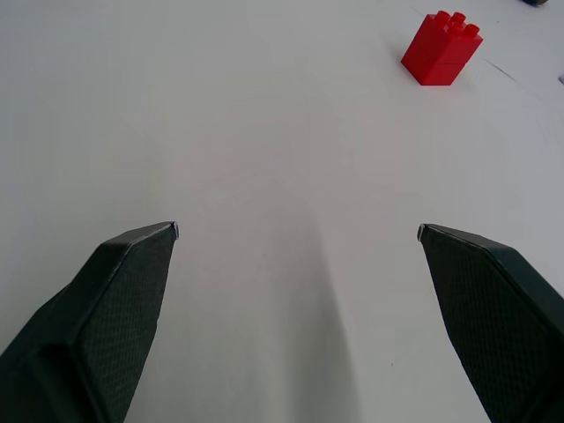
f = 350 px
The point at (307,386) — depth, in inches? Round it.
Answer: 4 inches
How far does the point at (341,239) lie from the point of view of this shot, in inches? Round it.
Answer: 6 inches
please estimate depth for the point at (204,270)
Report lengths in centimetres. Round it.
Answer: 13 centimetres
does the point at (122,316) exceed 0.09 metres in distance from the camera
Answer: No
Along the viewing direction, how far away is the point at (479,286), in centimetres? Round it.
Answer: 7 centimetres
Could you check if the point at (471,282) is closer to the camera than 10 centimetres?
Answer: Yes
